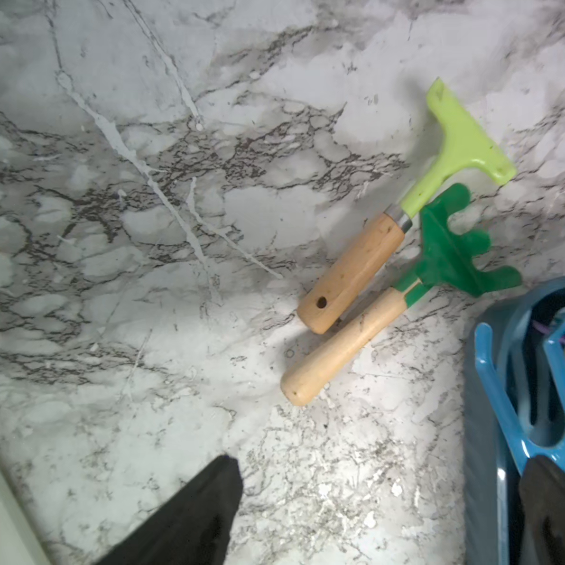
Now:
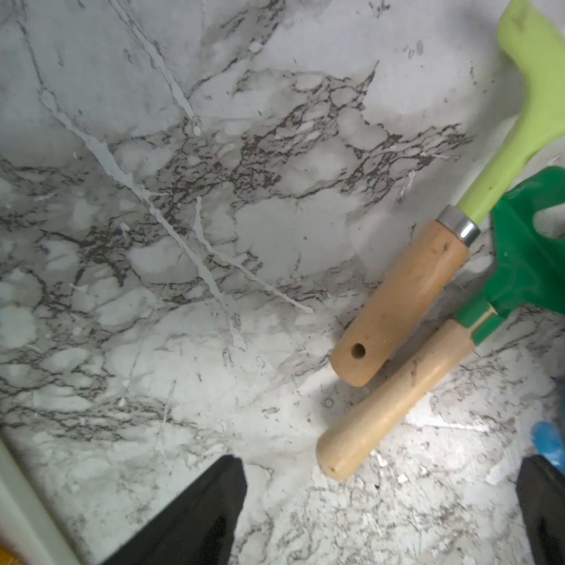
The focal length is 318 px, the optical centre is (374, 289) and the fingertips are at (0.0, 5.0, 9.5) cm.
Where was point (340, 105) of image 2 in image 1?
[316, 127]
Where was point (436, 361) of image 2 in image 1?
[379, 314]
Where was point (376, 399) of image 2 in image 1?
[332, 342]
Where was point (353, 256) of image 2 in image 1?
[319, 237]
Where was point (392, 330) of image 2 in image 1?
[348, 287]
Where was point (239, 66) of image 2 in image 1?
[240, 86]
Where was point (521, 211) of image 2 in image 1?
[439, 217]
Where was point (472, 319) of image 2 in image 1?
[405, 286]
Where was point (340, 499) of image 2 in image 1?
[293, 437]
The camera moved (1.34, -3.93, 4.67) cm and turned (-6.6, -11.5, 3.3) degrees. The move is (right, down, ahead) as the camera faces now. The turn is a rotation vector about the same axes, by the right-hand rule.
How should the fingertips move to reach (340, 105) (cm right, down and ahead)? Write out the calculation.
Match in image 1: (316, 127)
Lens distortion: small
Corrected for the turn = (316, 127) rotated by (6.6, 11.5, -3.3) degrees = (368, 84)
Shift in x = 368 - 340 = 28 px
Pixels from centre = 368 - 374 = -6 px
Depth = (focal length · move right - pixels from centre · move ahead) / shift = (318 · 1.34 - (-6) · 4.67) / 28 = (426.12 - (-28.02)) / 28 = 454.14 / 28 = 16.2 cm
Right of the camera ≈ -1.8 cm
Down from the camera ≈ -8.8 cm
Offset = (right, down, depth) - fingertips = (-1.8, -8.8, 16.2) - (0.0, 5.0, 9.5) = (-1.8, -13.8, 6.7) cm
Between the fingers? no
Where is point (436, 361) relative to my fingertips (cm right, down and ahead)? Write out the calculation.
Match in image 1: (379, 314)
Lens distortion: small
Corrected for the turn = (379, 314) rotated by (6.6, 11.5, -3.3) degrees = (444, 275)
Shift in y = 275 - 361 = -86 px
Pixels from centre = 275 - 289 = -14 px
Depth = (focal length · move down - pixels from centre · move ahead) / shift = (318 · (-3.93) - (-14) · 4.67) / (-86) = (-1249.74 - (-65.38)) / (-86) = -1184.36 / (-86) = 13.8 cm
Right of the camera ≈ 2.6 cm
Down from the camera ≈ 2.9 cm
Offset = (right, down, depth) - fingertips = (2.6, 2.9, 13.8) - (0.0, 5.0, 9.5) = (2.6, -2.1, 4.3) cm
Between the fingers? no
